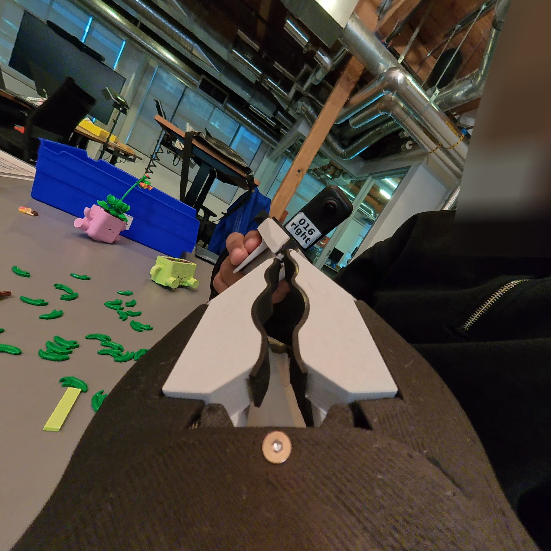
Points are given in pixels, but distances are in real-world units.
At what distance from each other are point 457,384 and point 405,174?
362.5cm

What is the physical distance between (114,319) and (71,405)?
0.118 m

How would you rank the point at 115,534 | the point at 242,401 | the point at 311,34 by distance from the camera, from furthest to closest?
the point at 311,34 → the point at 242,401 → the point at 115,534

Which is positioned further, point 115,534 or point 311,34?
point 311,34

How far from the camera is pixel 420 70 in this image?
9.383 ft

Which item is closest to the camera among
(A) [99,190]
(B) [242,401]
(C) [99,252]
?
(B) [242,401]

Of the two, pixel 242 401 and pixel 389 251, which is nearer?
pixel 242 401

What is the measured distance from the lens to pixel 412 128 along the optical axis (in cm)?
257.9

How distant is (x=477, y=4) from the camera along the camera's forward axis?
7.238ft

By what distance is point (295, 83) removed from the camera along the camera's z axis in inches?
146.68

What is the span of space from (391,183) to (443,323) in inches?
175.64

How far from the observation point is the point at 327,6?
209.7 cm

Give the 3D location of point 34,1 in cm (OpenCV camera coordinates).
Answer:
(-424.3, -481.0, 454.0)

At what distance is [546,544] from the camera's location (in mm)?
173

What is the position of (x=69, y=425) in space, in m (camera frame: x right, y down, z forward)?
(-0.129, 0.095, 0.154)

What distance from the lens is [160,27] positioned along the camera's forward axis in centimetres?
429.7

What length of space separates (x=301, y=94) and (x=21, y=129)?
372.5 centimetres

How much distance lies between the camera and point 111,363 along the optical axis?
8.38 inches

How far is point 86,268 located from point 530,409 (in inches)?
19.01

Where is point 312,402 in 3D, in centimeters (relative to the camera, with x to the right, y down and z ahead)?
(1.2, 4.0, 7.5)

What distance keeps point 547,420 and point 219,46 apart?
5419 millimetres

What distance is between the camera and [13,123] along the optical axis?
77.79 inches

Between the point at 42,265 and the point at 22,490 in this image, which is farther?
the point at 42,265
